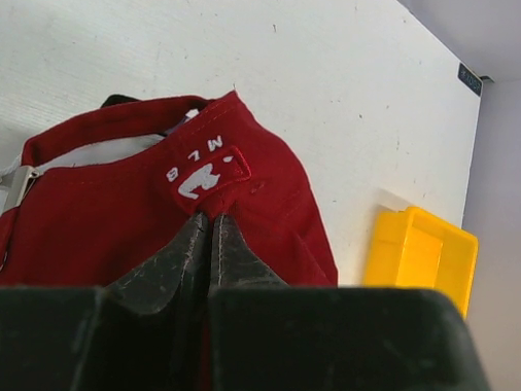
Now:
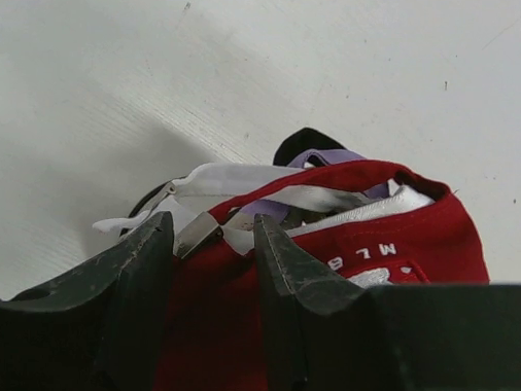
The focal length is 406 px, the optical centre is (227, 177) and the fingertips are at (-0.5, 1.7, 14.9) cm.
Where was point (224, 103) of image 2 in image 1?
[64, 89]
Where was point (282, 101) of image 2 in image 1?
[123, 75]
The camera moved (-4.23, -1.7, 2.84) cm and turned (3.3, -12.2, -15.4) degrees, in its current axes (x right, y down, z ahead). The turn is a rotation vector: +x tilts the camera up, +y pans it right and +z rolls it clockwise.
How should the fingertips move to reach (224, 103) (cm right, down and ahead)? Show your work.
Same point in image 1: (64, 89)
Lens distortion: small
Without the rotation = (64, 89) rotated by (-3.3, 12.2, 15.4) degrees = (182, 91)
Parallax in x = 182 - 224 = -42 px
Pixels from centre = 182 - 227 = -45 px
Depth = (focal length * move right - pixels from centre * move ahead) / parallax = (406 * (-4.23) - (-45) * 2.84) / (-42) = (-1717.38 - (-127.8)) / (-42) = -1589.58 / (-42) = 37.8 cm
Right of the camera = (x - centre x) * depth / focal length = (224 - 227) * 37.8 / 406 = -0.3 cm
Down from the camera = (y - centre y) * depth / focal length = (103 - 177) * 37.8 / 406 = -6.9 cm
From the fingertips = (right, down, depth) - fingertips = (-0.3, -6.9, 37.8) - (-0.5, 1.7, 14.9) = (0.2, -8.6, 22.9) cm
Is that point where the fingertips would close? no
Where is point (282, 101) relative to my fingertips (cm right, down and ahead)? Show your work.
Same point in image 1: (123, 75)
Lens distortion: small
Without the rotation = (123, 75) rotated by (-3.3, 12.2, 15.4) degrees = (238, 90)
Parallax in x = 238 - 282 = -44 px
Pixels from centre = 238 - 227 = 11 px
Depth = (focal length * move right - pixels from centre * move ahead) / parallax = (406 * (-4.23) - 11 * 2.84) / (-44) = (-1717.38 - 31.24) / (-44) = -1748.62 / (-44) = 39.7 cm
Right of the camera = (x - centre x) * depth / focal length = (282 - 227) * 39.7 / 406 = 5.4 cm
Down from the camera = (y - centre y) * depth / focal length = (101 - 177) * 39.7 / 406 = -7.4 cm
From the fingertips = (right, down, depth) - fingertips = (5.4, -7.4, 39.7) - (-0.5, 1.7, 14.9) = (5.9, -9.1, 24.8) cm
Is that point where the fingertips would close? no
